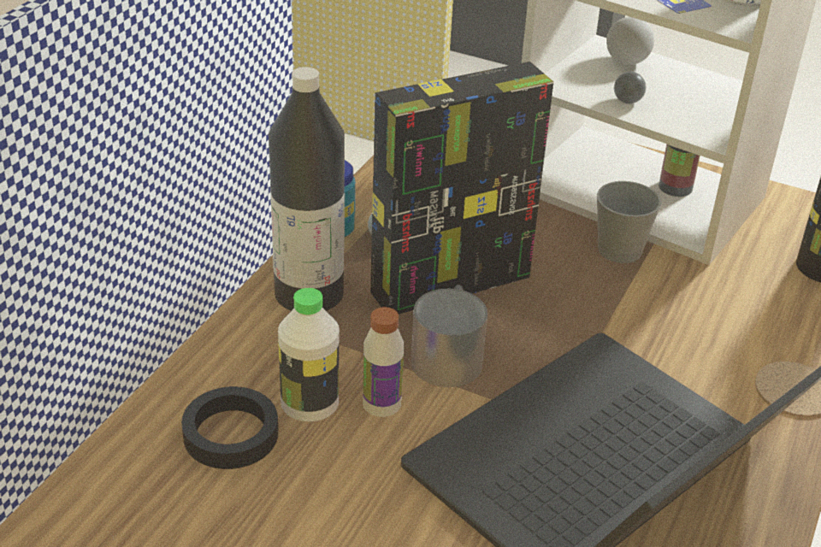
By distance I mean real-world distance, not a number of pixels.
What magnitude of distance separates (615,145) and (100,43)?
767mm

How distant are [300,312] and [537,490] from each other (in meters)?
0.312

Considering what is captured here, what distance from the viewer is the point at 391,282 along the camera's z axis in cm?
145.8

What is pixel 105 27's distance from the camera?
5.182ft

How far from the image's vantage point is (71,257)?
5.454 ft

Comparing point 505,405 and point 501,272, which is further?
point 501,272

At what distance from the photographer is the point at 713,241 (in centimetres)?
158.1

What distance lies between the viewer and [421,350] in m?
1.378

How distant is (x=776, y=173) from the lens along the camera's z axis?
3.105m

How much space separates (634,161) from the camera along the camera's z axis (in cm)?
178.3

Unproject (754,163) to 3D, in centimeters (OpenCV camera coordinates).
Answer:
(46.2, -14.7, 160.6)

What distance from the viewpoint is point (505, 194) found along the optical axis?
1.459m

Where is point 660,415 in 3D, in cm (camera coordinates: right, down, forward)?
(28.2, 16.1, 134.9)

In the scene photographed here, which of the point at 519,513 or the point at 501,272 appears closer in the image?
the point at 519,513

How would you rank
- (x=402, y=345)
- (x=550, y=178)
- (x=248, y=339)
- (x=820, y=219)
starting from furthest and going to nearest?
(x=550, y=178) → (x=820, y=219) → (x=248, y=339) → (x=402, y=345)

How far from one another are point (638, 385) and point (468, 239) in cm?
27.3

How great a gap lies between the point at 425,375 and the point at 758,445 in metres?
0.383
